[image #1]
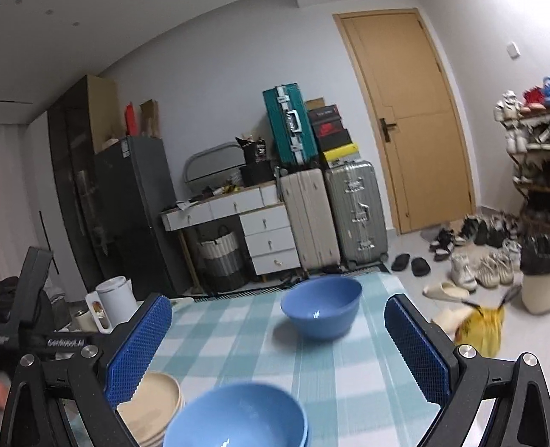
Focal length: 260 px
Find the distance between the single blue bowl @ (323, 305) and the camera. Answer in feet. 1.8
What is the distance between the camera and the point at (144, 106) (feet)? 7.2
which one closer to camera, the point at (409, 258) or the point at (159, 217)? point at (409, 258)
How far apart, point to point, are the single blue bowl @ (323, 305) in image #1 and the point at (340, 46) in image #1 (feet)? 7.4
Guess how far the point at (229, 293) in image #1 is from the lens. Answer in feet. 6.4
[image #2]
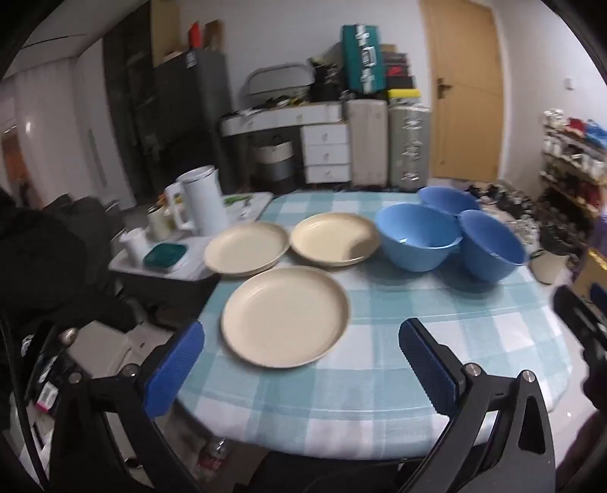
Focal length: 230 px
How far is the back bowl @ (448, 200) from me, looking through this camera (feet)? 1.7
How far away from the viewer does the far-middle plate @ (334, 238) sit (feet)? 1.7
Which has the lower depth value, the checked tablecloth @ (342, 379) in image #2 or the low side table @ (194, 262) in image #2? checked tablecloth
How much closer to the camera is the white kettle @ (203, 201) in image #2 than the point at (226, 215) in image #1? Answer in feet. 3.8
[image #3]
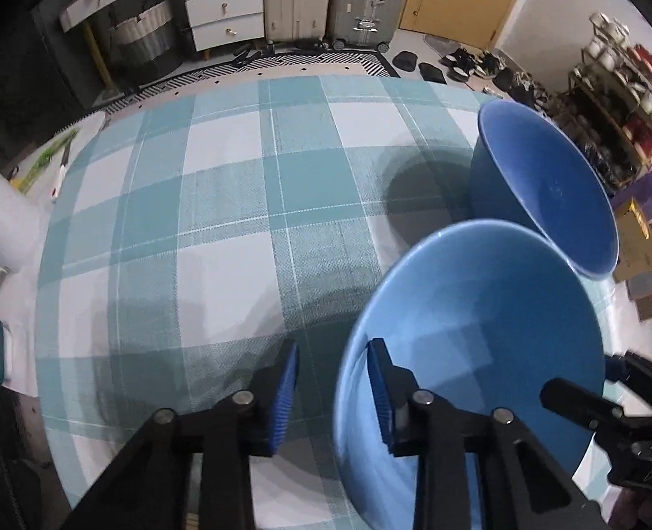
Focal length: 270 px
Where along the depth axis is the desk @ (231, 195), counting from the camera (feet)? 0.7
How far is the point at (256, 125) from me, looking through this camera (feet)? 0.8
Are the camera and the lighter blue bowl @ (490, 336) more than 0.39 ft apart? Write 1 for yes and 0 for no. 1
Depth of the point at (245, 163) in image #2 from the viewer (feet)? 6.6
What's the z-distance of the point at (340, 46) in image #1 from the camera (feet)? 6.2
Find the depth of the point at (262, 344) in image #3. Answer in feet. 0.6
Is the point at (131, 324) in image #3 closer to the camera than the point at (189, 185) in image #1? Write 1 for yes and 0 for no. 1
